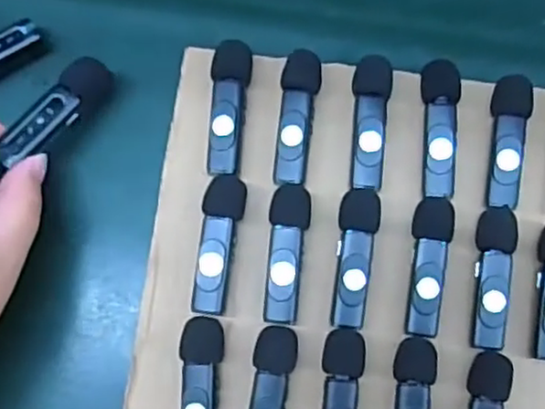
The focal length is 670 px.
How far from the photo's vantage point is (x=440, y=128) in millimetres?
315

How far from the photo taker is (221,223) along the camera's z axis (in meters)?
0.309

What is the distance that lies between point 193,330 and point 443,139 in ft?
0.479

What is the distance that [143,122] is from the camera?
1.113 feet

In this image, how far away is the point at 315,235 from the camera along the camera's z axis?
323mm

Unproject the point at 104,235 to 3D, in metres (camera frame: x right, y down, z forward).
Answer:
(-0.081, 0.015, 0.331)

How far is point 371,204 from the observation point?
12.26 inches

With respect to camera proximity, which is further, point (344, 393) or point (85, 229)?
point (85, 229)

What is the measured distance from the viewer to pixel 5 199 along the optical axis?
29.0 cm

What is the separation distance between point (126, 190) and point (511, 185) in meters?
0.186

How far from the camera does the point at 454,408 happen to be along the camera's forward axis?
0.303 meters

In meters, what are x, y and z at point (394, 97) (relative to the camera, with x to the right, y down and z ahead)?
(0.061, -0.053, 0.328)

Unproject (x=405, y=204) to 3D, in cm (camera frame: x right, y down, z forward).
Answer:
(6.5, 0.0, 31.8)

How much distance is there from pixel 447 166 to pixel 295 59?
0.089 metres

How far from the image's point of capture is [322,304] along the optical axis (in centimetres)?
31.3

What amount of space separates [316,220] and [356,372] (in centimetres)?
7.5

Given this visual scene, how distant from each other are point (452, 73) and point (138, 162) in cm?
15.9

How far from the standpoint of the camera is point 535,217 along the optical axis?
0.319 metres

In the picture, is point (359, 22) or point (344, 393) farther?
point (359, 22)

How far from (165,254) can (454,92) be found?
6.29 inches
